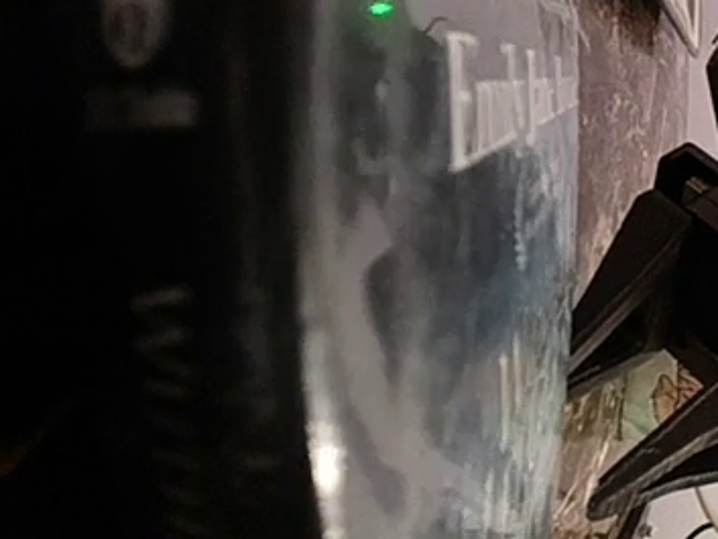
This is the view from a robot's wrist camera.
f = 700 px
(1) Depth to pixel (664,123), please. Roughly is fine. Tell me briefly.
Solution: The scene depth at pixel (664,123) is 0.41 m.
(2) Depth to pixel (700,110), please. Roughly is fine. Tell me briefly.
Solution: The scene depth at pixel (700,110) is 0.57 m.
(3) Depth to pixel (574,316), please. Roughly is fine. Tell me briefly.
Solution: The scene depth at pixel (574,316) is 0.19 m.
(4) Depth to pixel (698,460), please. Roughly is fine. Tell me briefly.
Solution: The scene depth at pixel (698,460) is 0.19 m.
